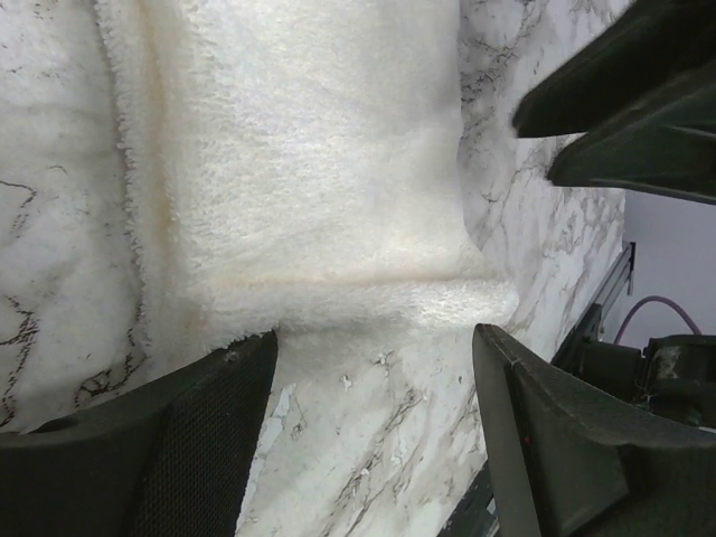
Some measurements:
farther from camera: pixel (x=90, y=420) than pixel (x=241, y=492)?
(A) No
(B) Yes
(A) No
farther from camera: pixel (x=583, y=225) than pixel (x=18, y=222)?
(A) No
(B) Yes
(B) Yes
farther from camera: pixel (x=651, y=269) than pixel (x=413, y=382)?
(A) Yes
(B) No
(A) Yes
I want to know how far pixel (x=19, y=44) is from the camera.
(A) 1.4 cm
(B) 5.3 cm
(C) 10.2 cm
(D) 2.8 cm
(C) 10.2 cm
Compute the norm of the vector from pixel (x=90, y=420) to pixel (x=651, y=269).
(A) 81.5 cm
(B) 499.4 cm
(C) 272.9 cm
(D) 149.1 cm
(A) 81.5 cm
